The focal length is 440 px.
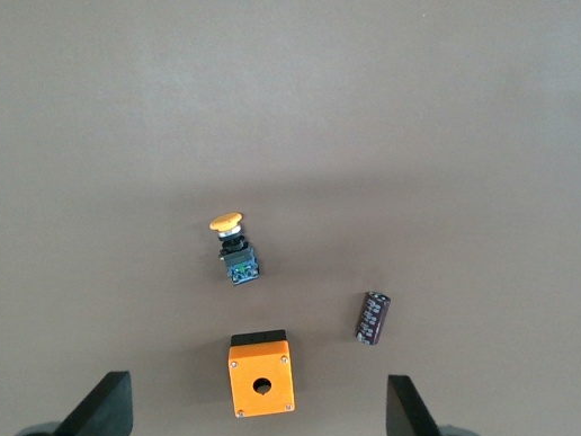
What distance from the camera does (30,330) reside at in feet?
1.76

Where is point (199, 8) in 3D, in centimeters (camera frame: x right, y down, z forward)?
(-9.9, -22.8, 47.7)

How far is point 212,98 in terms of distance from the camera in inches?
19.58

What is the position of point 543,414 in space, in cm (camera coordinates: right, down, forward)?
(36.9, 28.6, 62.2)

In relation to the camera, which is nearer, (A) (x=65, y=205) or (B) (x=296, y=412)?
(A) (x=65, y=205)

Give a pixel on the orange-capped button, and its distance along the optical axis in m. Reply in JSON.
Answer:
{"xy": [234, 250], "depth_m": 0.511}

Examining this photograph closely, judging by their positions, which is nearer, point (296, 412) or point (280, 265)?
point (280, 265)

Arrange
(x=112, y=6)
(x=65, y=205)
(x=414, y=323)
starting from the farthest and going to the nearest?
(x=414, y=323)
(x=65, y=205)
(x=112, y=6)

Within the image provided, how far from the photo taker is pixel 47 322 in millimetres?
536

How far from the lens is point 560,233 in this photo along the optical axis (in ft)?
1.86

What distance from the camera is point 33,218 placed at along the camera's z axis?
0.51 m

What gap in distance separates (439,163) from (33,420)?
618 millimetres

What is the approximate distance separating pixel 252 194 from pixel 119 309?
0.723 feet

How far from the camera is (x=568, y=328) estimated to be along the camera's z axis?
59.6cm

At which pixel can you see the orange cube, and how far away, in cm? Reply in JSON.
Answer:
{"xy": [260, 374], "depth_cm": 50.7}

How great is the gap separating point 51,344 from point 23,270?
100 millimetres

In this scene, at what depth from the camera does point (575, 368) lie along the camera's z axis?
2.004ft

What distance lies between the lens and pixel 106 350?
55.0cm

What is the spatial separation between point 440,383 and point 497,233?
221 millimetres
